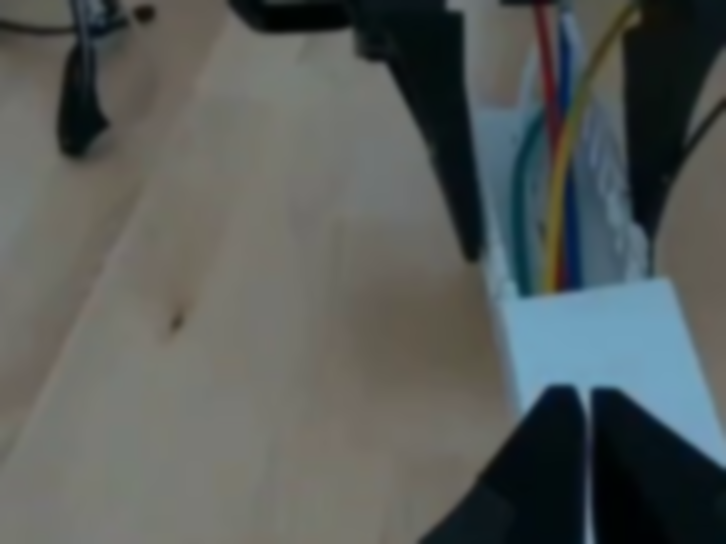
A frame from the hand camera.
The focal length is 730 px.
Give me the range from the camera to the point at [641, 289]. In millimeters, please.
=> 209 millimeters.
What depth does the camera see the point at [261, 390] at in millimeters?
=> 264 millimeters.
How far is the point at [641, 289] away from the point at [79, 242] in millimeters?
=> 221 millimeters.
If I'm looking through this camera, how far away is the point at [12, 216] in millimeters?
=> 332 millimeters.
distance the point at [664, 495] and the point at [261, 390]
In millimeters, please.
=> 208 millimeters.
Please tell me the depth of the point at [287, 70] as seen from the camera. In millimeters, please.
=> 360 millimeters.
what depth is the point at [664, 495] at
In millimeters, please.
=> 67 millimeters.
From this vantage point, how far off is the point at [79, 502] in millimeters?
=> 252 millimeters.
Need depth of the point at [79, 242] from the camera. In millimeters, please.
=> 318 millimeters.
